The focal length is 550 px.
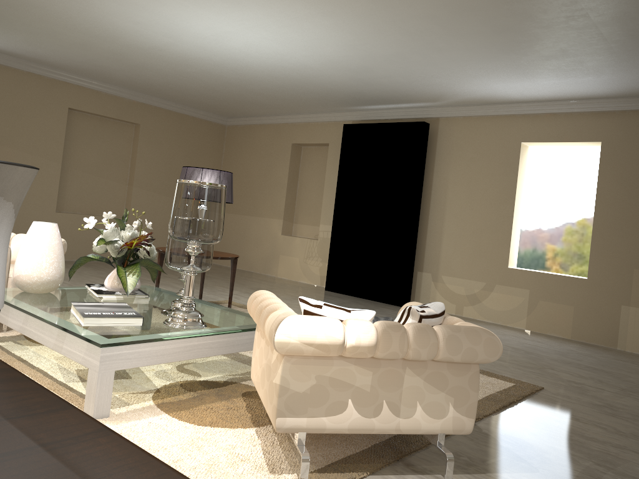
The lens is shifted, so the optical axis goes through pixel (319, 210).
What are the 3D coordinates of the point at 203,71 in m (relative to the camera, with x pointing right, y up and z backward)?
(-1.27, 1.52, -6.08)

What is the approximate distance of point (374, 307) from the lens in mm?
6018

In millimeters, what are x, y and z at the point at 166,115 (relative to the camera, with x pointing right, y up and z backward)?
(-2236, 1382, -8100)

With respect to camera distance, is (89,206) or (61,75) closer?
(61,75)

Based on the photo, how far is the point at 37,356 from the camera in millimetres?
2858

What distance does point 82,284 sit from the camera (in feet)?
17.7

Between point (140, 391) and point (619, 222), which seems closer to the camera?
point (140, 391)

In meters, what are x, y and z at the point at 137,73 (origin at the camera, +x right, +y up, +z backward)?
(-2.15, 1.62, -6.53)

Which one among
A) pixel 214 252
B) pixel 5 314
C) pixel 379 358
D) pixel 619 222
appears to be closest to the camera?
pixel 379 358

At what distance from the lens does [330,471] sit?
1.93 m

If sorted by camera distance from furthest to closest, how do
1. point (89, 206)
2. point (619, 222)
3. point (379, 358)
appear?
point (89, 206) > point (619, 222) > point (379, 358)

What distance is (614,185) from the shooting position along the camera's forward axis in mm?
5256

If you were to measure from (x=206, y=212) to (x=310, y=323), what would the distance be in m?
0.94

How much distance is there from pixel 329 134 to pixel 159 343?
5543 millimetres

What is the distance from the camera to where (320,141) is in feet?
25.1

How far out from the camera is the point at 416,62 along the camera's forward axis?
488 cm

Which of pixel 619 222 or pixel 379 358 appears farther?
pixel 619 222

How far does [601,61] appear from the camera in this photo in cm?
433

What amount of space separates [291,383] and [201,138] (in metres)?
7.19

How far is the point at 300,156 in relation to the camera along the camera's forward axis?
8169 mm

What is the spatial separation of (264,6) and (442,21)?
1274 millimetres

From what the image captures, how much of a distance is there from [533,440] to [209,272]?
5.69 m

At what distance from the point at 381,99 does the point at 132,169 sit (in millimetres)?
3699
